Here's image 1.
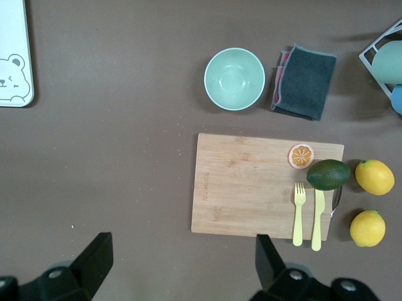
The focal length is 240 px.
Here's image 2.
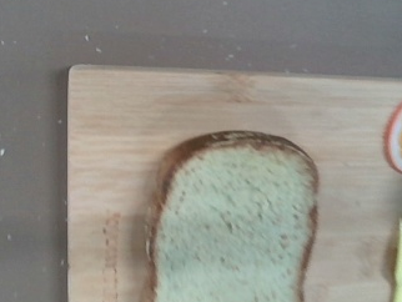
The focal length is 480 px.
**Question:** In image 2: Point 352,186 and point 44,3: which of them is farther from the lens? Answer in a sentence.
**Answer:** It would be point 352,186.

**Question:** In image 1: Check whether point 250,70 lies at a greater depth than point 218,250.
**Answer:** no

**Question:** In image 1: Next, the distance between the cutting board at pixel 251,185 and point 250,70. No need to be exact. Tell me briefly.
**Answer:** Around 25 centimetres, point to point.

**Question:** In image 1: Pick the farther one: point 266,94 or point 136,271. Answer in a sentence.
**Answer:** Point 136,271 is deeper.

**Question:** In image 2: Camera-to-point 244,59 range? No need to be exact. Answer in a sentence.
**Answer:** Its depth is about 30 centimetres.

